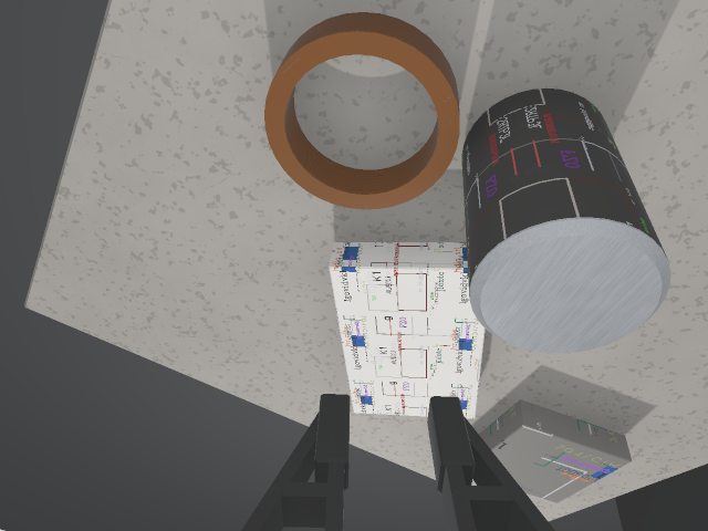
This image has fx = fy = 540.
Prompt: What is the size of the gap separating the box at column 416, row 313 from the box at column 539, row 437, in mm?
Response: approx. 36 millimetres

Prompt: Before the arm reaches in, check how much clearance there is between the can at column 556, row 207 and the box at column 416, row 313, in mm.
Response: approx. 30 millimetres

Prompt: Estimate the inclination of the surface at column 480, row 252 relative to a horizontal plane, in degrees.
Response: approx. 89°

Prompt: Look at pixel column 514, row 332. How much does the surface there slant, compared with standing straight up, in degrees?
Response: approx. 90°

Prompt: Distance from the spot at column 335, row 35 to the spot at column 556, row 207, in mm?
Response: approx. 120 millimetres

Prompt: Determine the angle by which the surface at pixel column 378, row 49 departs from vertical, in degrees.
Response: approx. 90°

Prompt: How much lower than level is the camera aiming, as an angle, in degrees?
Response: approx. 46°

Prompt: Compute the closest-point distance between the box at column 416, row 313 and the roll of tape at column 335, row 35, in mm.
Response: approx. 44 millimetres

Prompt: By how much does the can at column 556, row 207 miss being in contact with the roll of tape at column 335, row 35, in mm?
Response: approx. 7 millimetres

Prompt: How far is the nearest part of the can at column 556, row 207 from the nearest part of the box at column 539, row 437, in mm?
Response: approx. 198 millimetres

